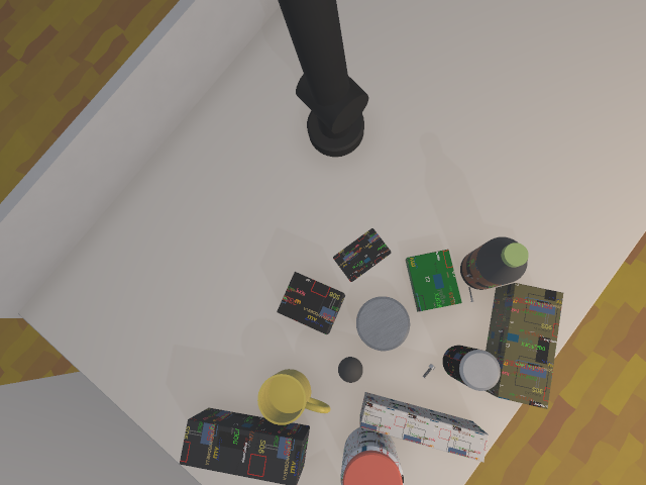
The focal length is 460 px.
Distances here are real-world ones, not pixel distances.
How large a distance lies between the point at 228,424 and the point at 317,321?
0.641ft

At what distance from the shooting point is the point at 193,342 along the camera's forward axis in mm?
774

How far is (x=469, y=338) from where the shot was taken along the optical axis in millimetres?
740

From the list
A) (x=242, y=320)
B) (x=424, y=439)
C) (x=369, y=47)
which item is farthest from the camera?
(x=369, y=47)

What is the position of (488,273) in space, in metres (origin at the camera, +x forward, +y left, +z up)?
(0.631, -0.227, -0.042)

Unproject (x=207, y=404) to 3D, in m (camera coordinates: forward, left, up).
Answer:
(0.754, 0.190, -0.267)

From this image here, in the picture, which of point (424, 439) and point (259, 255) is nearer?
point (424, 439)

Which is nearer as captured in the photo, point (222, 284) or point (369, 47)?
point (222, 284)

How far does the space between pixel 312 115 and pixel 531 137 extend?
14.93 inches

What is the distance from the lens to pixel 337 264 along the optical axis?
30.58 inches

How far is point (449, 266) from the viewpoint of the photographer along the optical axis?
0.736m

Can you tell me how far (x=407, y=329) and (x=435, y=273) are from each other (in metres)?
0.102

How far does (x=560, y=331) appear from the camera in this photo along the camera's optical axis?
731 mm

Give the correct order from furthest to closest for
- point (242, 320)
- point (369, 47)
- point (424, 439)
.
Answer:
1. point (369, 47)
2. point (242, 320)
3. point (424, 439)

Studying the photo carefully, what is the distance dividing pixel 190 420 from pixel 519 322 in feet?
1.606

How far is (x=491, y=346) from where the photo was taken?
2.330ft

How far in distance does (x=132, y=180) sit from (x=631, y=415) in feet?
4.616

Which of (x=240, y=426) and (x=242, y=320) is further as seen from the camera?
(x=242, y=320)

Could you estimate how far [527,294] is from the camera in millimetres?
653

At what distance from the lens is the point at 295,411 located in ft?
2.420

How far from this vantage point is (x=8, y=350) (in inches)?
56.59

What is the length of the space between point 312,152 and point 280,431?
0.463 metres

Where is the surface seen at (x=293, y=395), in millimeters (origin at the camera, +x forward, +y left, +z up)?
(742, 48, -248)
